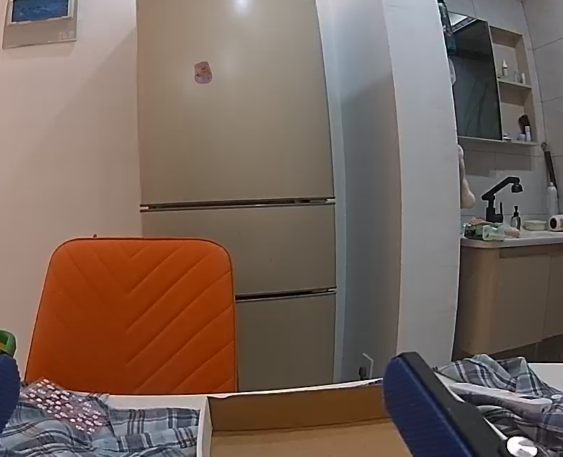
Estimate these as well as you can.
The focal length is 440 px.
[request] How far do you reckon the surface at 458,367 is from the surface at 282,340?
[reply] Around 26.8 inches
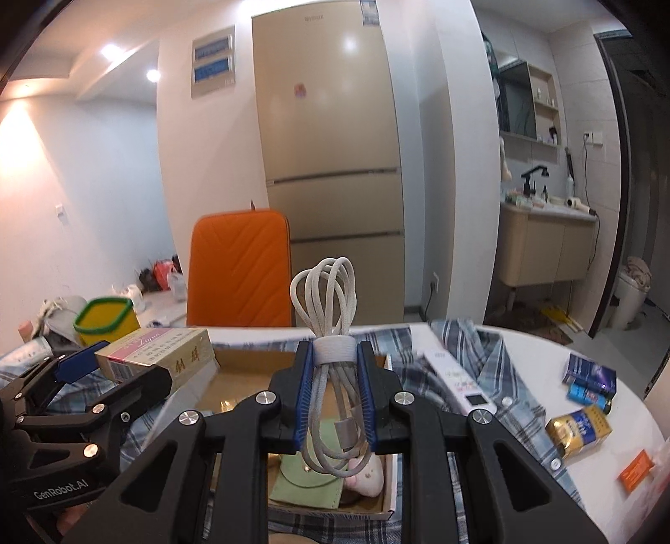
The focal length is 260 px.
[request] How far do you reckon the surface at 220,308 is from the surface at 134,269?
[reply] Around 105.5 inches
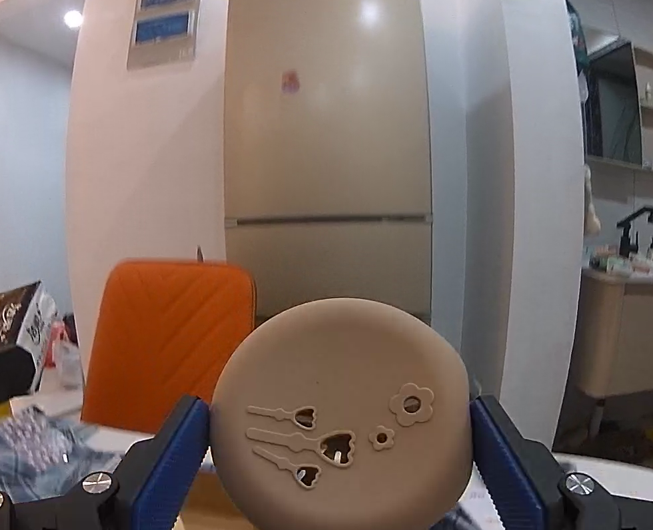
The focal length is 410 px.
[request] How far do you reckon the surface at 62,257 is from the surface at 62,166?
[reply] Around 30.6 inches
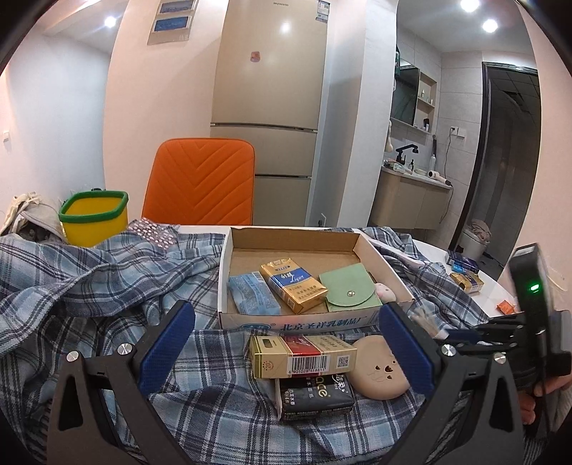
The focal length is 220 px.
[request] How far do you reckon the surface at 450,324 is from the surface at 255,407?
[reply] Around 11.6 inches
